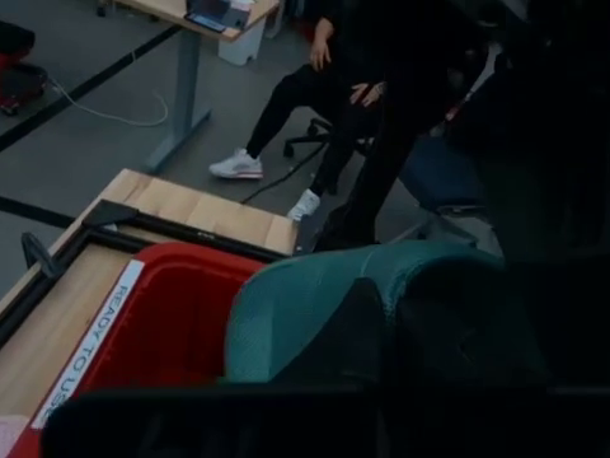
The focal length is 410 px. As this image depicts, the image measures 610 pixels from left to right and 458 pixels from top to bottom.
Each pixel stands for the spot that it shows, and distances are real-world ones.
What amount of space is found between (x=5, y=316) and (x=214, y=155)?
182.1 cm

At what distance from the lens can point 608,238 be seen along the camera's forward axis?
0.096 m

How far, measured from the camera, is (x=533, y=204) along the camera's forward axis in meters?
0.110

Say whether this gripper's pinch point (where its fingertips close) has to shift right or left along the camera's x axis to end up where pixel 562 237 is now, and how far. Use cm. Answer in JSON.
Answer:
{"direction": "right", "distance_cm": 4.8}

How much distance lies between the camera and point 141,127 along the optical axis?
2.437 meters

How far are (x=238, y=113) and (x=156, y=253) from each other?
7.976 feet

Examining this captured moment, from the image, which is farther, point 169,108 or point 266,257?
point 169,108

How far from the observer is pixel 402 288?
0.097 metres

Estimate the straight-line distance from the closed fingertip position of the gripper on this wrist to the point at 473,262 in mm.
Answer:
37

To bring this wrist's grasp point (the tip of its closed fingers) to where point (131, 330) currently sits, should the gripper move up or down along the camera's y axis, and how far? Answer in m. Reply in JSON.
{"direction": "down", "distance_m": 0.070}

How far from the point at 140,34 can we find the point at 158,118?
1.253 metres

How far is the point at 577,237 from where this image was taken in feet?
0.332

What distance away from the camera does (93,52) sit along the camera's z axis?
9.562 ft

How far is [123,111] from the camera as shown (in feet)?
8.203

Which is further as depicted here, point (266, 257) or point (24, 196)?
point (24, 196)

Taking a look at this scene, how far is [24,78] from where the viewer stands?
2385 millimetres

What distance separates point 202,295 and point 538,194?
40.9 cm

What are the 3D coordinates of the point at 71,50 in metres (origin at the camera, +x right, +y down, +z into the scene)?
(-1.523, -1.175, 2.858)

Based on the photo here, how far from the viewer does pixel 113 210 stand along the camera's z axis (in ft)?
2.230

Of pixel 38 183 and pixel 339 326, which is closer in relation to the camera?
pixel 339 326

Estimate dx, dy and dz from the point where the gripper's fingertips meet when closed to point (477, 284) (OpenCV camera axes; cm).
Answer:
(3.5, -0.2, 2.2)

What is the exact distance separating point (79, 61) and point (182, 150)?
1.164 m

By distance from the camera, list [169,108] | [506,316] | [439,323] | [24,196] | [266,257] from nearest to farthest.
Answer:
[439,323]
[506,316]
[266,257]
[24,196]
[169,108]

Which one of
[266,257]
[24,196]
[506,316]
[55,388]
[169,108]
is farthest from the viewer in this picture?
[169,108]

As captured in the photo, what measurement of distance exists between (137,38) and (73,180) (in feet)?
5.984

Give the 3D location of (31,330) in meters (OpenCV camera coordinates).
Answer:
(-0.334, 0.124, 0.536)

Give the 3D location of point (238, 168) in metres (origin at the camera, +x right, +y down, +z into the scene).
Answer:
(-0.329, -0.304, 2.120)
